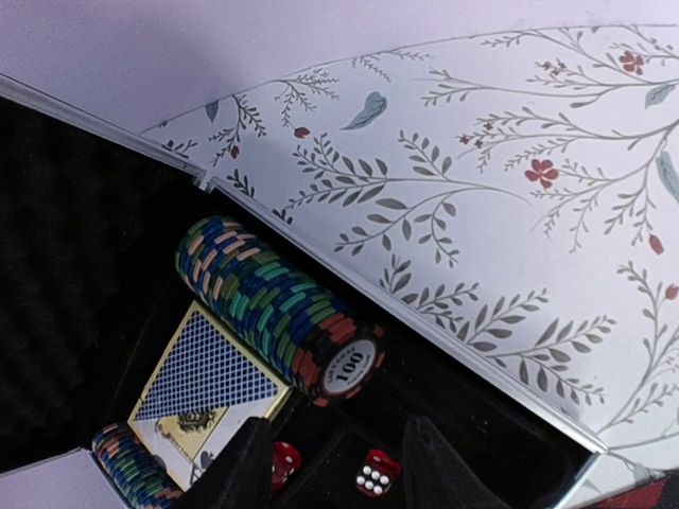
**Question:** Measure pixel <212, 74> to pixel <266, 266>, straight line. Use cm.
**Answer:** roughly 13.2 cm

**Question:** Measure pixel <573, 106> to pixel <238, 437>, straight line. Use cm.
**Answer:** roughly 19.2 cm

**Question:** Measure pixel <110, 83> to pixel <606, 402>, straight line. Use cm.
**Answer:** roughly 31.5 cm

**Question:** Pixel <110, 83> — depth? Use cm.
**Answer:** roughly 17.7 cm

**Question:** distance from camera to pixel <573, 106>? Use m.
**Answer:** roughly 0.141 m

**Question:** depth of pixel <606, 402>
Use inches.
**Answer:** roughly 4.7 in

